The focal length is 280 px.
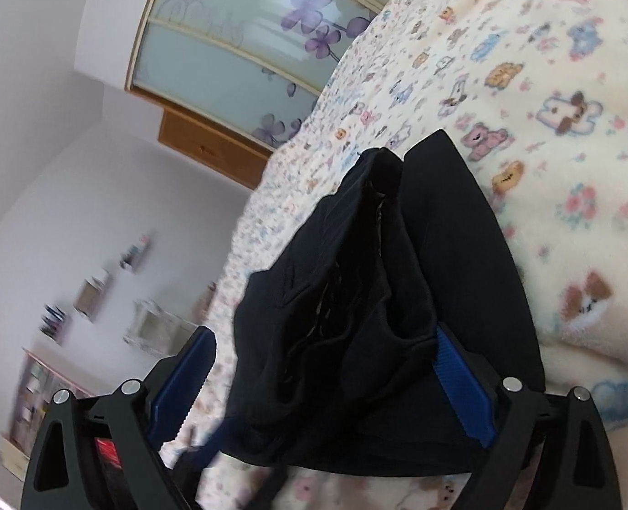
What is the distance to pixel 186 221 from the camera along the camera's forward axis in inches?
112.06

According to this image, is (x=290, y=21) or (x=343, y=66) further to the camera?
(x=290, y=21)

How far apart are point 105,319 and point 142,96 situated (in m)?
2.08

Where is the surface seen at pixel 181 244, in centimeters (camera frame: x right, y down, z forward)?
(-137.2, -10.2, 269.8)

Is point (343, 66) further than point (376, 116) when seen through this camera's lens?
Yes

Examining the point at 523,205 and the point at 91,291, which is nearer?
the point at 523,205

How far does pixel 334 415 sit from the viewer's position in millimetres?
120

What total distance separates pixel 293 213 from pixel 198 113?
2.27 meters

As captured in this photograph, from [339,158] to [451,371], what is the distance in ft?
1.32

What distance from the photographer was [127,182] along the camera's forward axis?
261.7cm

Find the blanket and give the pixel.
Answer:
(572, 136)

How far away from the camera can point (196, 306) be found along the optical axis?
238.0cm

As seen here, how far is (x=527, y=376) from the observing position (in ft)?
0.23

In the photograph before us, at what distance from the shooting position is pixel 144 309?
198.4 cm

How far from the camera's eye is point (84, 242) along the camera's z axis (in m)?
2.08

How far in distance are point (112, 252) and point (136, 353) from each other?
3.299 ft

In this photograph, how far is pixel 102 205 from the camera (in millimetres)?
2341

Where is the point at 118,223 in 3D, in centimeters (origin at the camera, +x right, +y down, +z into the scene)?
(-202.0, -31.5, 237.8)
